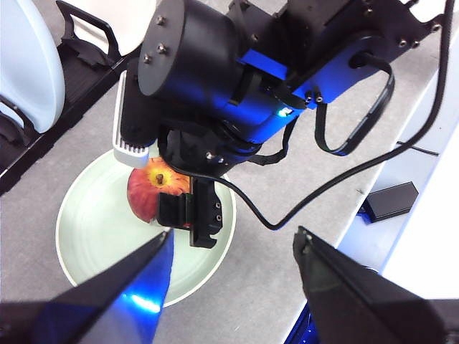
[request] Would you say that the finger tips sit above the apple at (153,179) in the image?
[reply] No.
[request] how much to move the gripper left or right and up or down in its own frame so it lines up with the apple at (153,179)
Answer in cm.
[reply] The alignment correction needed for the apple at (153,179) in the gripper's frame is 8.0 centimetres to the left and 4.8 centimetres down.
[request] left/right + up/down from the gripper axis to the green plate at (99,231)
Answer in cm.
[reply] Shift 15.8 centimetres to the left and 12.7 centimetres down.
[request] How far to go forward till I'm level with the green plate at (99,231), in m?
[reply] 0.219 metres or so.
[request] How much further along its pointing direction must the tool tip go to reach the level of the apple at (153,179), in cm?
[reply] Roughly 18.4 centimetres.
